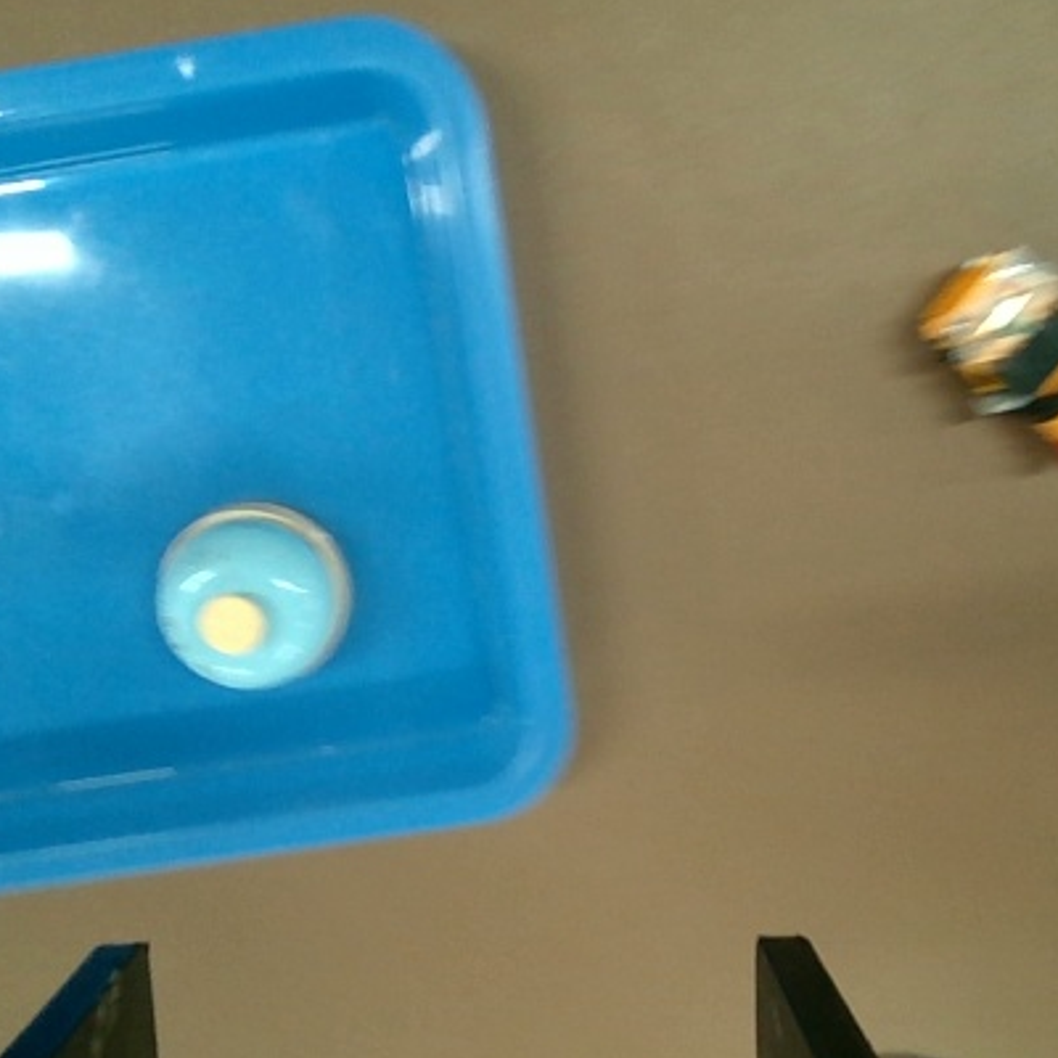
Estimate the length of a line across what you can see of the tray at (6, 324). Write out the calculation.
Actual size ≈ 26.8 cm
Edge pixels: (19, 74), (133, 872)
Apparent size = sqrt((133 - 19)^2 + (872 - 74)^2) = 806 px
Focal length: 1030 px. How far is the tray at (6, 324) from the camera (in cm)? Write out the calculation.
Distance from the camera = focal length * actual size / apparent size = 1030 * 26.8 / 806 = 34.2 cm
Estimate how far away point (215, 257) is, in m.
0.34
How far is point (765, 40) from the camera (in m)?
0.33
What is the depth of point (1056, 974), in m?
0.43
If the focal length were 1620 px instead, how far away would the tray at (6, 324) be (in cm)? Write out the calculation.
Distance from the camera = focal length * actual size / apparent size = 1620 * 26.8 / 806 = 53.9 cm
